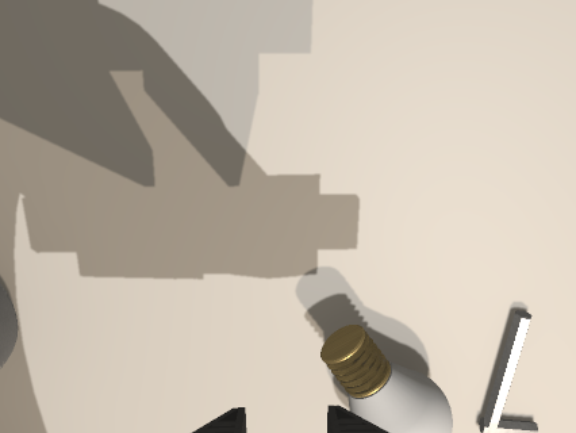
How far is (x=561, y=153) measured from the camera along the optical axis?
0.187 meters

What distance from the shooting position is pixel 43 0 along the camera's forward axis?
170mm

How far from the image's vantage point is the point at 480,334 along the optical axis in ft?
0.695

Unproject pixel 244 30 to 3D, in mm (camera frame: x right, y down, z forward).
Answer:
(-12, -51, 173)

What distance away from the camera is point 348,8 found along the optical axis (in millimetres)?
171

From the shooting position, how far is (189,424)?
227mm

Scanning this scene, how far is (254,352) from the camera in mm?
214

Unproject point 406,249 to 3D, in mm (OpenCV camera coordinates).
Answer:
(38, 11, 199)

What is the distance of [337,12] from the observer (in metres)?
0.172

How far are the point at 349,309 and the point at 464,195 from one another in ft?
0.174

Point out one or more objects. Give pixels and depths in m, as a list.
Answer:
- hex key (505, 383): 0.213 m
- bulb (388, 391): 0.190 m

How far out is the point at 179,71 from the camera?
0.582ft
